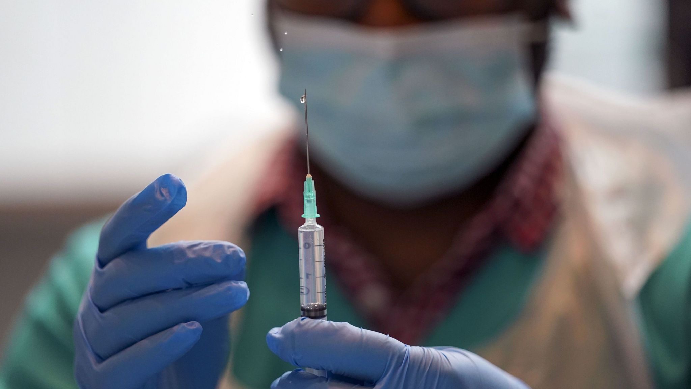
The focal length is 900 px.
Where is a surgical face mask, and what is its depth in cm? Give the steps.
Location: (408, 102)
Edges: (282, 89), (535, 112)
Apparent size = √((535 - 282)² + (112 - 89)²) = 254 px
Actual size ≈ 14.9 cm
Distance = focal length · actual size / apparent size = 900 · 14.9 / 254 = 52.8 cm
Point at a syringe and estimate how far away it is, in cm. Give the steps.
Location: (310, 252)
Edges: (306, 90), (316, 374)
Apparent size = √((316 - 306)² + (374 - 90)²) = 284 px
Actual size ≈ 11.4 cm
Distance = focal length · actual size / apparent size = 900 · 11.4 / 284 = 36.1 cm
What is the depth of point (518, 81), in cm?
53.1
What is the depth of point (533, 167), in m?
0.545
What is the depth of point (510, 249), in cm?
53.3
